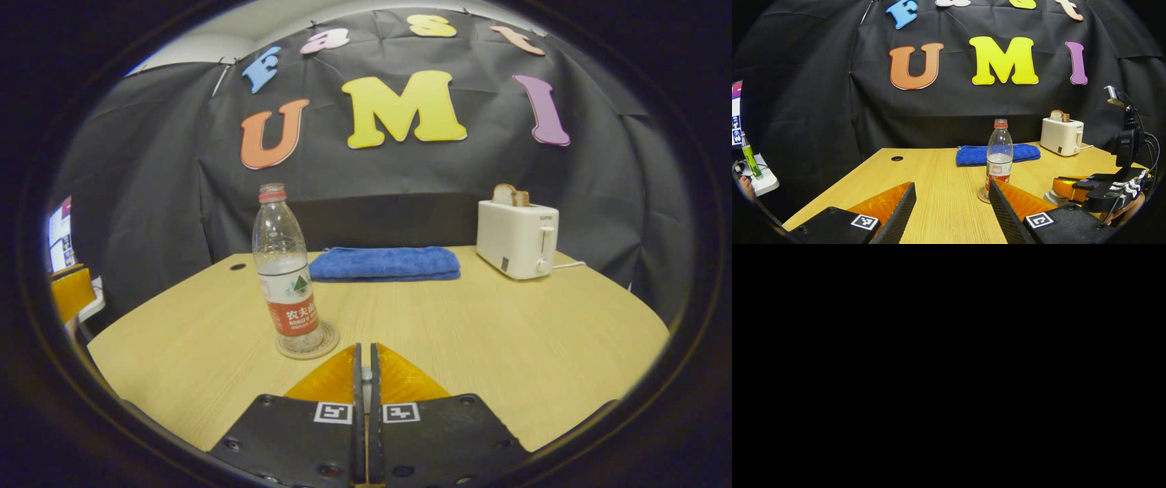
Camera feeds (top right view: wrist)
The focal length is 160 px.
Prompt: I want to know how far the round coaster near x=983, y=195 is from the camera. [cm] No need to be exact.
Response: 32 cm

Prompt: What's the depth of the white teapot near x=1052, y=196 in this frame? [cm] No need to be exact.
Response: 21 cm

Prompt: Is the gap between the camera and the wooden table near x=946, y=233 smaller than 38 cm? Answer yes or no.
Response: yes

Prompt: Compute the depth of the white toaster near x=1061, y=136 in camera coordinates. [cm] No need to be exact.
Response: 49 cm

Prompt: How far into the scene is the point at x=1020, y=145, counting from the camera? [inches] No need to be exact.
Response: 24 in

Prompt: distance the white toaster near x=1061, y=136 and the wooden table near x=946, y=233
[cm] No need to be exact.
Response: 57 cm

